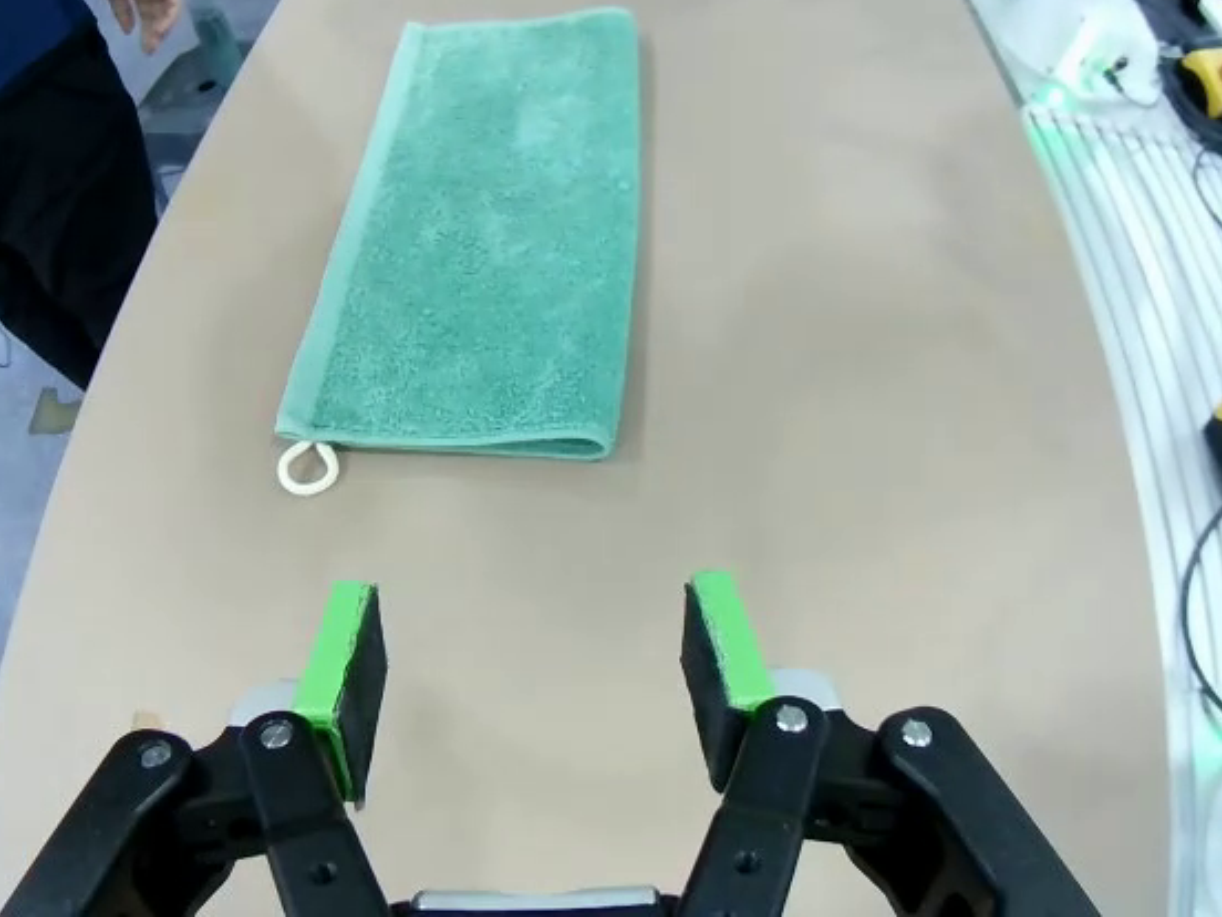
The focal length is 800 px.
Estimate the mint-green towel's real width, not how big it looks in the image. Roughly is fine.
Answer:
Best guess: 18 cm.
